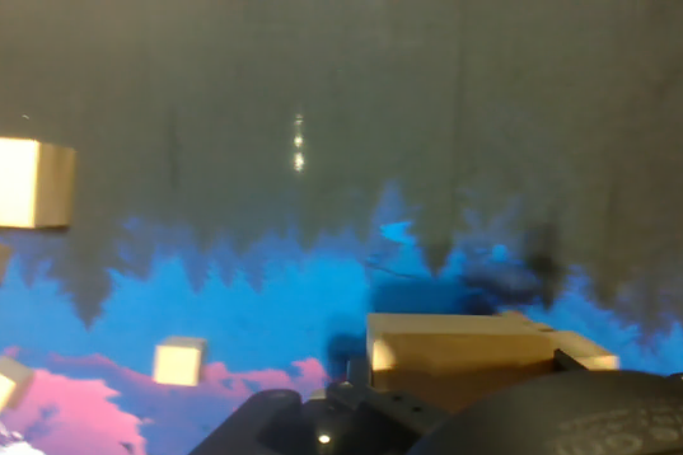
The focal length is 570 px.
How far should the jaws open to grab the tan block at pixel (181, 350)? -> Roughly 35 mm.
